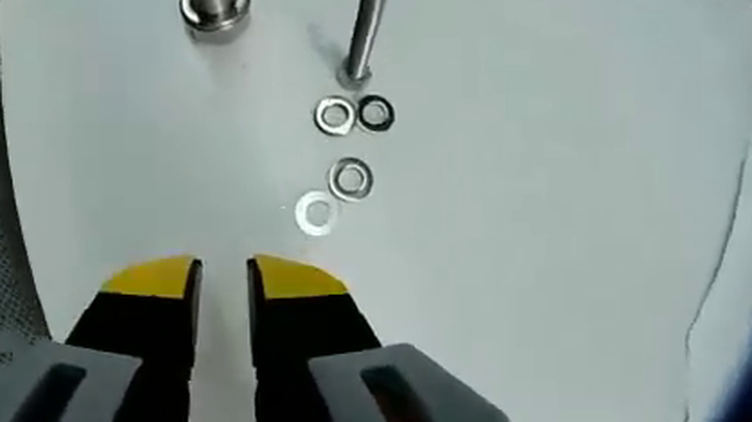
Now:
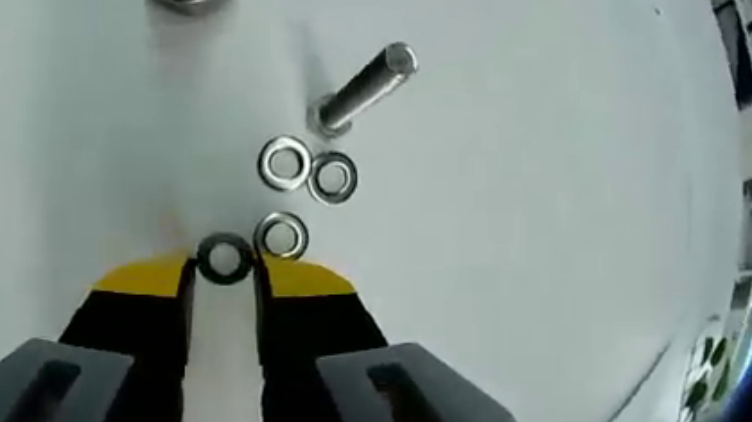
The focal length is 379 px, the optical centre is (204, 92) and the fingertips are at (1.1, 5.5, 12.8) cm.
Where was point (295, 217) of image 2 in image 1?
[355, 159]
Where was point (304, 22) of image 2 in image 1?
[315, 21]
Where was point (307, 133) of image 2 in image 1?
[344, 91]
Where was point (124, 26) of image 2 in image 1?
[179, 64]
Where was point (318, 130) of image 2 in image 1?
[350, 85]
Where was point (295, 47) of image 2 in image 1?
[311, 38]
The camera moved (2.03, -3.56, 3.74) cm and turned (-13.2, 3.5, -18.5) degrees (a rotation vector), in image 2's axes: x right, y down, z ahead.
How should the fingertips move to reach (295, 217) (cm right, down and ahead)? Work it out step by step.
In image 1: (355, 159)
Lens distortion: small
Without the rotation = (355, 159) rotated by (13.2, -3.5, 18.5) degrees = (312, 111)
Shift in y = 111 - 217 = -106 px
Pixels from centre = 111 - 92 = 19 px
Depth = (focal length * move down - pixels from centre * move ahead) / shift = (379 * (-3.56) - 19 * 3.74) / (-106) = (-1349.24 - 71.06) / (-106) = -1420.3 / (-106) = 13.4 cm
Right of the camera: about 3.4 cm
Down from the camera: about 4.7 cm
Offset = (right, down, depth) - fingertips = (3.4, 4.7, 13.4) - (1.1, 5.5, 12.8) = (2.3, -0.8, 0.6) cm
Between the fingers? maybe
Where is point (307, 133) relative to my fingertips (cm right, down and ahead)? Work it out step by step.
In image 1: (344, 91)
Lens distortion: small
Without the rotation = (344, 91) rotated by (13.2, -3.5, 18.5) degrees = (327, 46)
Shift in y = 46 - 133 = -87 px
Pixels from centre = 46 - 92 = -46 px
Depth = (focal length * move down - pixels from centre * move ahead) / shift = (379 * (-3.56) - (-46) * 3.74) / (-87) = (-1349.24 - (-172.04)) / (-87) = -1177.2 / (-87) = 13.5 cm
Right of the camera = (x - centre x) * depth / focal length = (307 - 204) * 13.5 / 379 = 3.7 cm
Down from the camera = (y - centre y) * depth / focal length = (133 - 92) * 13.5 / 379 = 1.5 cm
Offset = (right, down, depth) - fingertips = (3.7, 1.5, 13.5) - (1.1, 5.5, 12.8) = (2.6, -4.0, 0.7) cm
Between the fingers? no
